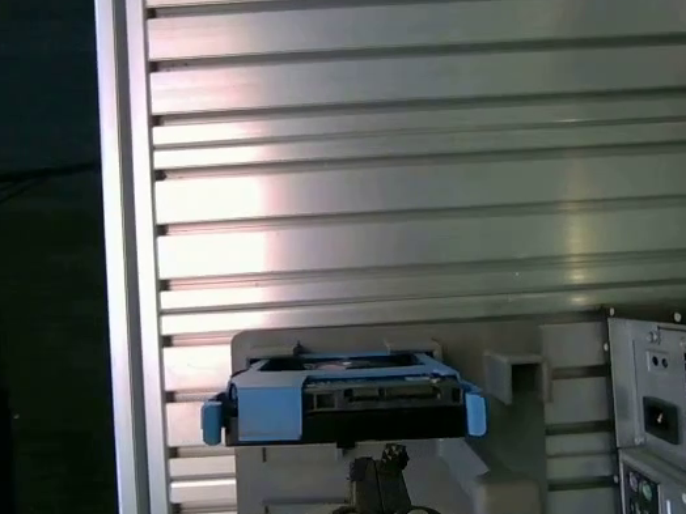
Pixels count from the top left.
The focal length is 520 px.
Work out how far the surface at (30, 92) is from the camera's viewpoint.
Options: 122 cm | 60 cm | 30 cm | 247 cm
122 cm
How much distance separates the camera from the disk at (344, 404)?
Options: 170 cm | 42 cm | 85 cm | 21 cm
21 cm
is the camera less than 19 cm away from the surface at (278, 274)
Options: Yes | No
No
